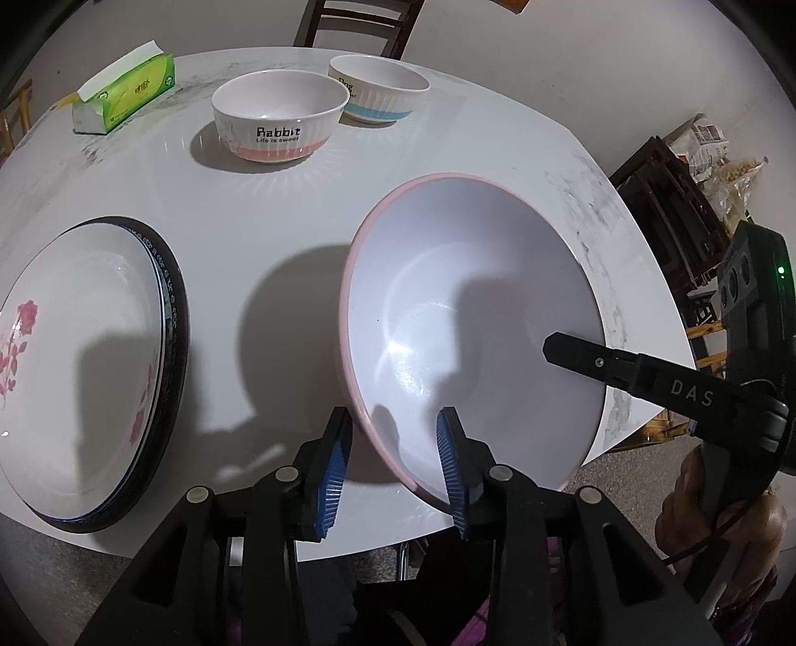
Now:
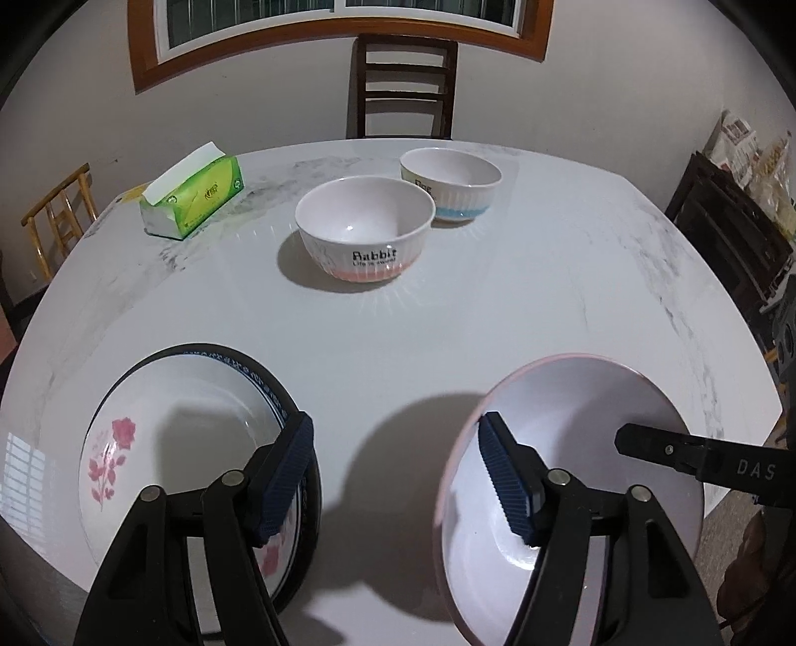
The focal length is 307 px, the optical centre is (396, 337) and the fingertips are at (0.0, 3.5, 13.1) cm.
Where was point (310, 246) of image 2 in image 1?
[220, 125]
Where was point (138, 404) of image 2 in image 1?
[43, 284]
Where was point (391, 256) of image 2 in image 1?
[294, 135]
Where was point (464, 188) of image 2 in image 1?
[385, 89]
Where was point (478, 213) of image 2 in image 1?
[399, 117]
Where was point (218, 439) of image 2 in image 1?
[108, 313]
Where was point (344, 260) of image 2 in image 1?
[248, 136]
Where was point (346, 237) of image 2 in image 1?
[254, 116]
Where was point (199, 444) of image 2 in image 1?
[91, 320]
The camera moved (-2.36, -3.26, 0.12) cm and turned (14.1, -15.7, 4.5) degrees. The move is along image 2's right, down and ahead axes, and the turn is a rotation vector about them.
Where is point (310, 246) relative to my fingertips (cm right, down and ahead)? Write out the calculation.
Same point in image 1: (220, 125)
Lens distortion: too large to triangulate
Estimated depth ≈ 21.8 cm
Right of the camera ≈ -6.5 cm
Down from the camera ≈ -6.9 cm
Offset = (right, down, depth) - fingertips = (-6.5, -6.9, 21.8) - (0.0, 3.5, 13.1) = (-6.5, -10.4, 8.7) cm
Between the fingers? no
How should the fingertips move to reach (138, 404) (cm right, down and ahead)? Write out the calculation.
Same point in image 1: (43, 284)
Lens distortion: too large to triangulate
Estimated depth ≈ 15.2 cm
Right of the camera ≈ -17.9 cm
Down from the camera ≈ 4.6 cm
Offset = (right, down, depth) - fingertips = (-17.9, 4.6, 15.2) - (0.0, 3.5, 13.1) = (-17.9, 1.1, 2.1) cm
Between the fingers? no
